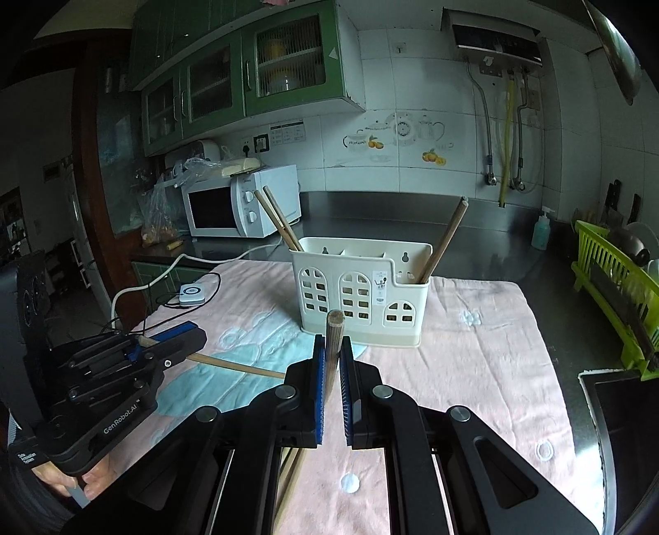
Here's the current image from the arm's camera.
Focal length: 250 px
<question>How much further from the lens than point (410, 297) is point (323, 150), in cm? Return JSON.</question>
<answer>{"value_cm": 69.4}</answer>
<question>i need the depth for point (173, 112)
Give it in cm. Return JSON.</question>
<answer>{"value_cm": 83.0}</answer>
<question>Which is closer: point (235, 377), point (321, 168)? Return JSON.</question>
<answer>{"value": "point (235, 377)"}</answer>
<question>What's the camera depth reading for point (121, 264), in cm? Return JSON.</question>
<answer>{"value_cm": 100.0}</answer>
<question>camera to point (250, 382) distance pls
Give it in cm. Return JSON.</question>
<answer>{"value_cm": 32.0}</answer>
